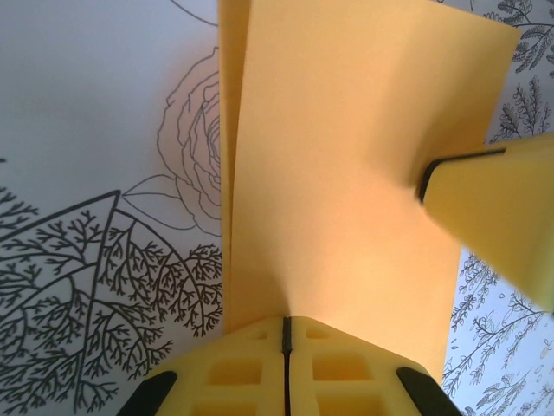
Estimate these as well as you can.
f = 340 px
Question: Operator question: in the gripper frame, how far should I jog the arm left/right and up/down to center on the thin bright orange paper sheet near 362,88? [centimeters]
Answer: 1.9 centimeters right, 6.2 centimeters up

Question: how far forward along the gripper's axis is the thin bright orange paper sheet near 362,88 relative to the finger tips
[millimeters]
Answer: 22 millimeters

